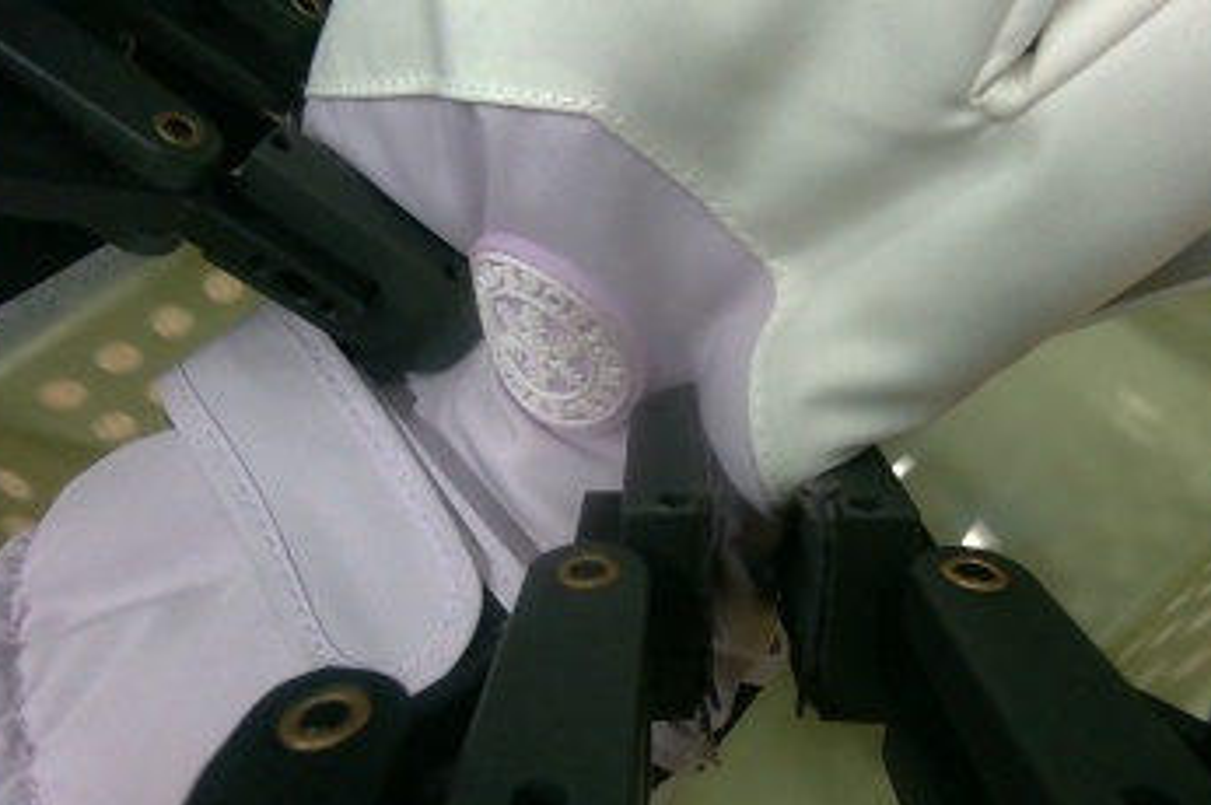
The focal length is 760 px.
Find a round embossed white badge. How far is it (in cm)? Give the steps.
Position in the image: (561, 358)
Edges: (480, 242), (603, 417)
Apparent size = sqrt((603 - 480)^2 + (417 - 242)^2) = 214 px
True size: about 2.6 cm
Distance = focal length * true size / apparent size = 760 * 2.6 / 214 = 9.2 cm
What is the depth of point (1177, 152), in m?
0.060
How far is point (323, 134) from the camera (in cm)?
9.4
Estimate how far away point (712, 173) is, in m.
0.073
